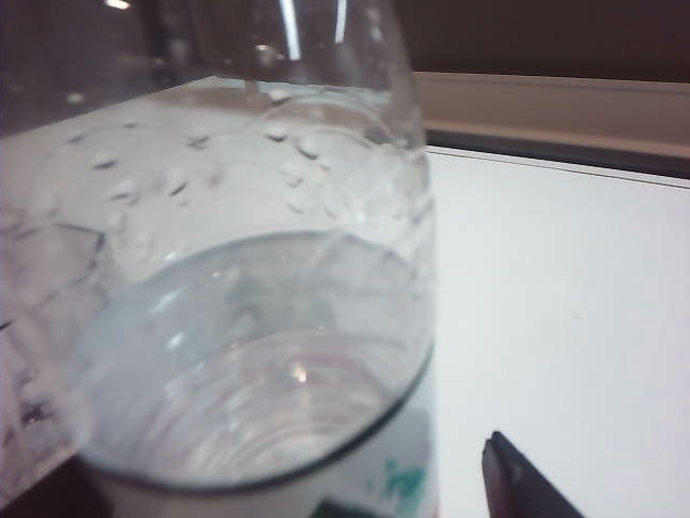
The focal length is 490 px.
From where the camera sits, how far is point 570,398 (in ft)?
0.74

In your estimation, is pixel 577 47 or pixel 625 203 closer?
pixel 625 203

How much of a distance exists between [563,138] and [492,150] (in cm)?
8.1

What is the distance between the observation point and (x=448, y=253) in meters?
0.34

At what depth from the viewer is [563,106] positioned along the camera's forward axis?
51.8 cm

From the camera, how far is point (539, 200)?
39.8 centimetres

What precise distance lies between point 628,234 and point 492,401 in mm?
192

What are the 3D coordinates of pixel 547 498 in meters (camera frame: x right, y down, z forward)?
(0.033, 0.039, 0.081)

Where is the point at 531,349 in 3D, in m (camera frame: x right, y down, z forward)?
(0.096, 0.046, 0.253)

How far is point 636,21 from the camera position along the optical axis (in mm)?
475

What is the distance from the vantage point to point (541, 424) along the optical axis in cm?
21.4

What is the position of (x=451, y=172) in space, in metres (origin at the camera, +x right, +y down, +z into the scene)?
(0.102, -0.083, 0.469)

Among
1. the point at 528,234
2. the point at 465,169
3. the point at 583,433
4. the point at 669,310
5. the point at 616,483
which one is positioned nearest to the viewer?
the point at 616,483

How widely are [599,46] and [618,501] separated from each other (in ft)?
1.56

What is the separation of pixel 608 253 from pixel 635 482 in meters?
0.17

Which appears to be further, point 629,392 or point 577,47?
point 577,47

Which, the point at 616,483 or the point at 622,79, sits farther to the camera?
the point at 622,79

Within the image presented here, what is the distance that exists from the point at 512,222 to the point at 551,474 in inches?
8.48

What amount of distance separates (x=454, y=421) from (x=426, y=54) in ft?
1.69

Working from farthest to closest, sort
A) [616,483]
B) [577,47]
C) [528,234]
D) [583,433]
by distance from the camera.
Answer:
1. [577,47]
2. [528,234]
3. [583,433]
4. [616,483]

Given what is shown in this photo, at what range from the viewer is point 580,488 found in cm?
18.7

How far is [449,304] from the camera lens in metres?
0.29

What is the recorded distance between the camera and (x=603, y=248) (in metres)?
0.33
